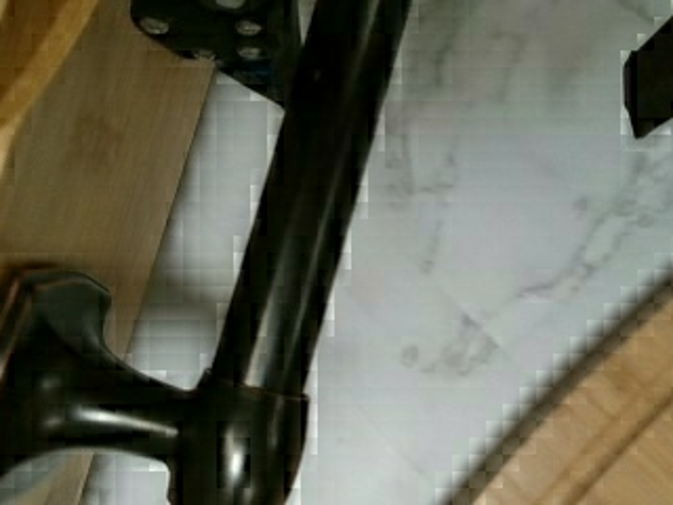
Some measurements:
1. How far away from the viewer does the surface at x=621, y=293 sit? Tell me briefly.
Around 228 mm.
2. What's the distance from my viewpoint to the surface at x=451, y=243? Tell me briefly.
Depth: 232 mm.
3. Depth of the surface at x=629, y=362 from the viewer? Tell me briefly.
Depth: 211 mm.
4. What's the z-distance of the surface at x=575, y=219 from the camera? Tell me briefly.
The camera is 231 mm from the surface at x=575, y=219.
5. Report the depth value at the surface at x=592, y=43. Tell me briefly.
The camera is 236 mm from the surface at x=592, y=43.
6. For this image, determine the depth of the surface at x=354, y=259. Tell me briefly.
The camera is 233 mm from the surface at x=354, y=259.
